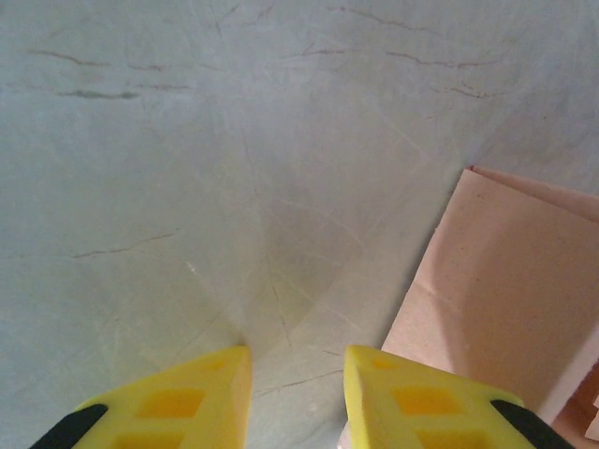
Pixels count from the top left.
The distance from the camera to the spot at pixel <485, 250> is 3 inches.
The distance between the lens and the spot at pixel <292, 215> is 3 inches.
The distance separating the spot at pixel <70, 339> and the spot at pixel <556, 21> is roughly 5 inches.
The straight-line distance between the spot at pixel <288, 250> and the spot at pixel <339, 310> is 1 inch.
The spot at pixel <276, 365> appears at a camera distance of 4 inches.
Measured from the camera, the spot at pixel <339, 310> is 4 inches away.
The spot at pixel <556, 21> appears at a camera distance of 3 inches.
